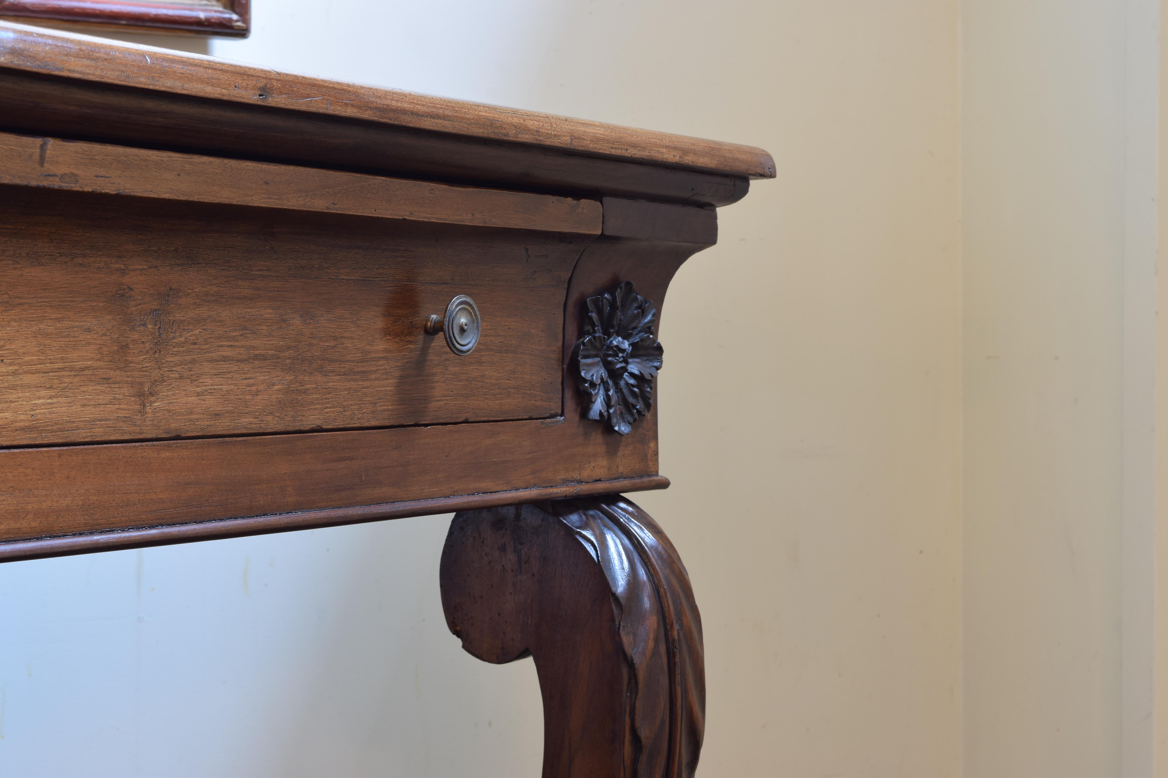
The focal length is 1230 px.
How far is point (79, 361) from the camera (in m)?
0.531
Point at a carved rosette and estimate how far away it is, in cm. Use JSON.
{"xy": [618, 357], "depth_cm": 68.8}
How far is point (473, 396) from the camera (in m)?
0.641
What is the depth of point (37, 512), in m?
0.524
